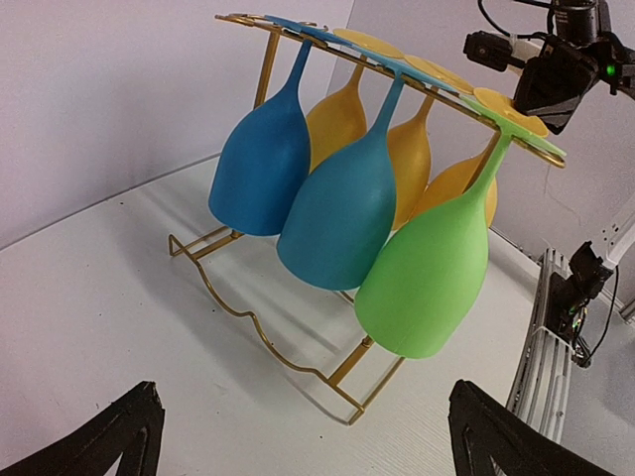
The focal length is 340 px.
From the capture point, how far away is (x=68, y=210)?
1.587 feet

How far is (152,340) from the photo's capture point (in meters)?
0.370

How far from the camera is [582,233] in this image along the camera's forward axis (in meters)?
0.642

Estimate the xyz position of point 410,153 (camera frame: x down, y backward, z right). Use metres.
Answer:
(-0.074, -0.302, 0.096)

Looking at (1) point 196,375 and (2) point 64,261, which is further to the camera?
(2) point 64,261

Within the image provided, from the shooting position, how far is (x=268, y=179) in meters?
0.267

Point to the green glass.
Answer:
(427, 278)

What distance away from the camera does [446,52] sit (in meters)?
0.677

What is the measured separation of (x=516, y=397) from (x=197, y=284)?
0.513 meters

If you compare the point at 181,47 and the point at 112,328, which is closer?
the point at 112,328

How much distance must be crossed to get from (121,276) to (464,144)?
2.558 feet

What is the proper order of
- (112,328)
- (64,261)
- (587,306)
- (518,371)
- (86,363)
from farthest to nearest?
(587,306), (518,371), (64,261), (112,328), (86,363)

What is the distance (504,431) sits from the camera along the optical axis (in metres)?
0.061

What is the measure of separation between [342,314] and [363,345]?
0.277ft

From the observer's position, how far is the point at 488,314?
0.531m

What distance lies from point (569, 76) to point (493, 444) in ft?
1.137

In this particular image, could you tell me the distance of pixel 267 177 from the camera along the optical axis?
26.6 centimetres

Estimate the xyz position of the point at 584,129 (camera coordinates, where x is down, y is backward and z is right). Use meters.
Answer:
(-0.229, -0.552, 0.616)
